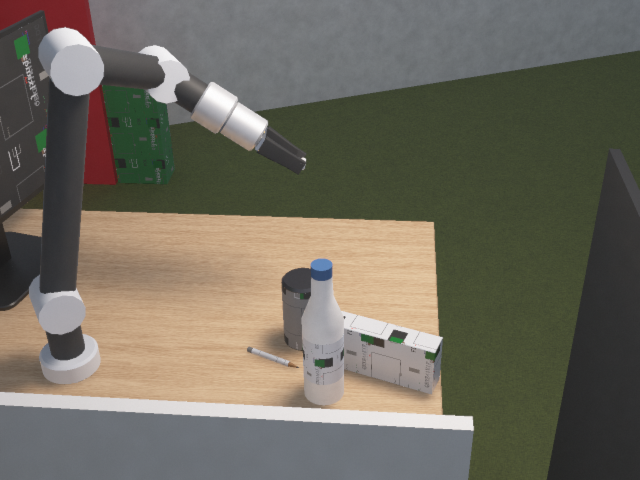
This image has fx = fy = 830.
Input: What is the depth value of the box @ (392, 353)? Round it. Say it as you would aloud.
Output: One hundred twenty-three centimetres.
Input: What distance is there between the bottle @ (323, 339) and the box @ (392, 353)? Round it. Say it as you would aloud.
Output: Thirteen centimetres.
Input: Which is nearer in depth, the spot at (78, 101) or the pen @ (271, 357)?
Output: The spot at (78, 101).
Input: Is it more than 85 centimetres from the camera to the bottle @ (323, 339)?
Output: Yep.
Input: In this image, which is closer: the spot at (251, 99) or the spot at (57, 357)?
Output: The spot at (57, 357).
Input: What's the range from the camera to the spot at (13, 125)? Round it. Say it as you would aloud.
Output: One hundred forty-eight centimetres.
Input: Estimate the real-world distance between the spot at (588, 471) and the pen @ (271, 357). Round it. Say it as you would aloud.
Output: Seventy-three centimetres.
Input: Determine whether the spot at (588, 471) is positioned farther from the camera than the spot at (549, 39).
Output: Nope.
